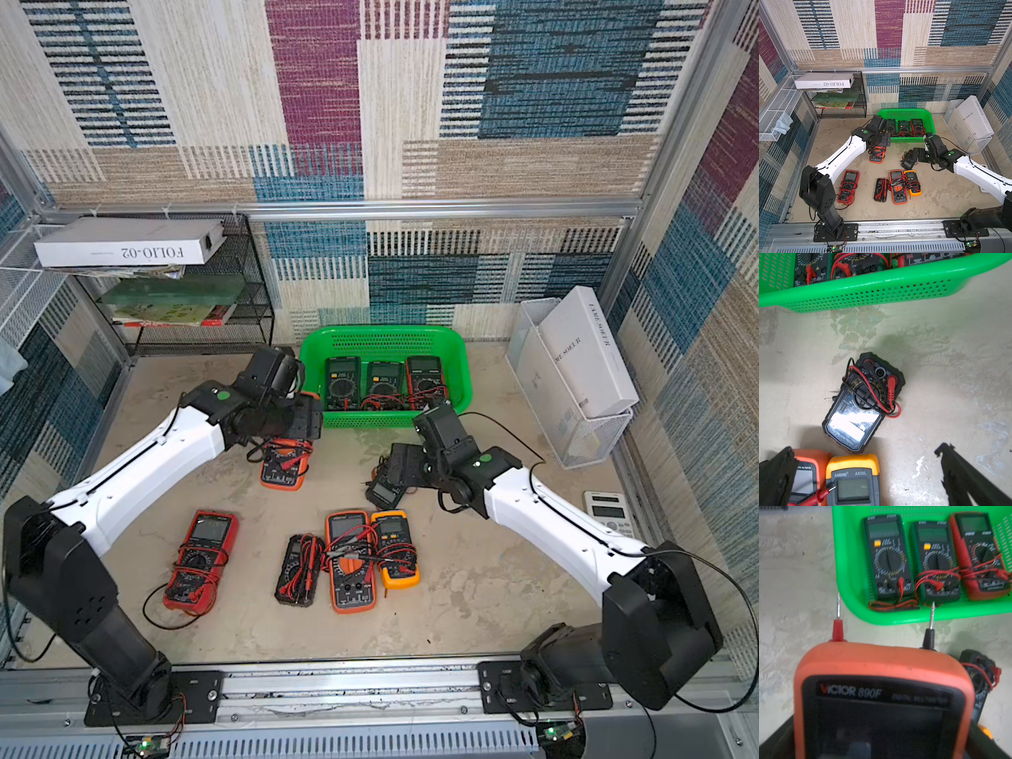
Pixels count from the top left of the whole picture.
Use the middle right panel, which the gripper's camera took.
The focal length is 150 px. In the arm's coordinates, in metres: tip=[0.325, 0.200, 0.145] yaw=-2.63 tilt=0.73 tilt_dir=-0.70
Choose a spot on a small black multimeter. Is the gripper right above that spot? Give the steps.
Small black multimeter: pixel (864, 400)
Where the gripper would land: (895, 428)
Offset right in the image ≈ -0.029 m
Offset up in the image ≈ 0.036 m
Image right, in the arm's axes = (cos(yaw), sin(yaw)) = (cos(-2.63), sin(-2.63)) = (-0.872, -0.490)
Image up, in the arm's axes = (-sin(yaw), cos(yaw)) = (0.490, -0.872)
Move = offset right × image right + offset up × image up = -0.029 × (-0.872, -0.490) + 0.036 × (0.490, -0.872) = (0.043, -0.017) m
Target = tip + move = (0.325, 0.200) + (0.043, -0.017) = (0.368, 0.183) m
Distance to move = √(0.043² + (-0.017)²) = 0.046 m
Lined up (within 0.02 m)? 0.046 ≥ 0.02, so no
